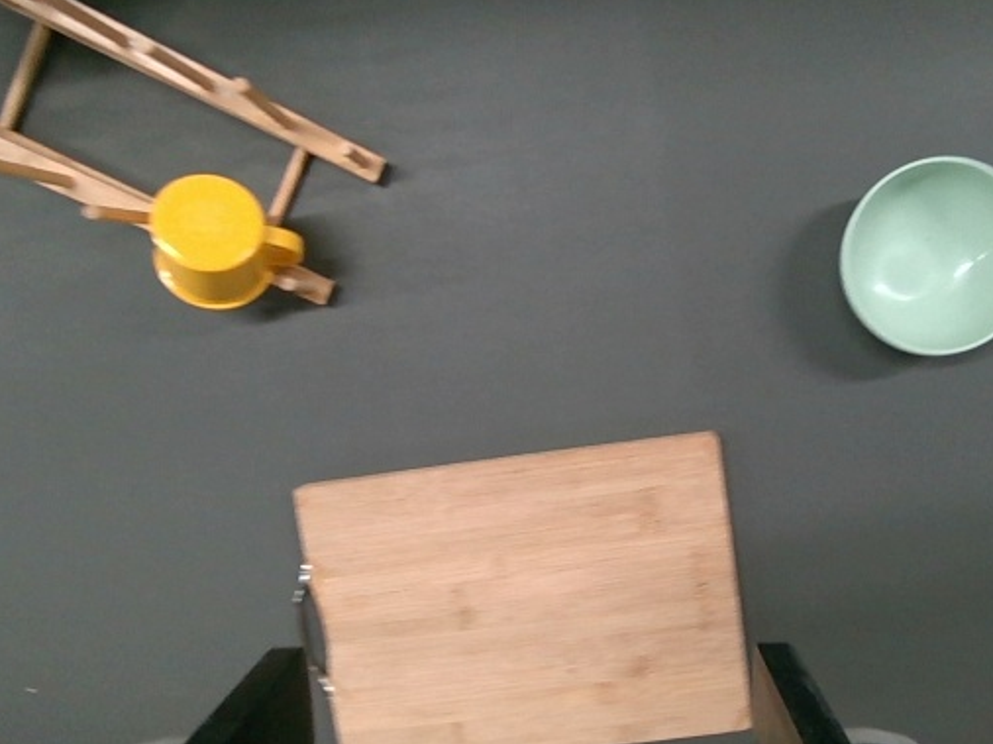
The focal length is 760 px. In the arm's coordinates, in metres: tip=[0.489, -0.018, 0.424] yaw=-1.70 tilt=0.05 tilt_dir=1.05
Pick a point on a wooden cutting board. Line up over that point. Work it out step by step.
Wooden cutting board: at (534, 603)
Where the gripper would land: (595, 449)
Offset right in the picture: about -0.050 m
Offset up in the picture: about -0.120 m
Picture right, in the arm's axes = (cos(yaw), sin(yaw)) = (cos(-1.70), sin(-1.70)) = (-0.129, -0.992)
Picture up, in the arm's axes = (-sin(yaw), cos(yaw)) = (0.992, -0.129)
Move = offset right * picture right + offset up * picture up = -0.050 * (-0.129, -0.992) + (-0.120) * (0.992, -0.129) = (-0.113, 0.065) m
Target = tip + move = (0.489, -0.018) + (-0.113, 0.065) = (0.376, 0.047) m
Distance to move = sqrt((-0.113)^2 + 0.065^2) = 0.130 m
Lined up before the move (within 0.02 m)? 0.130 >= 0.02, so no
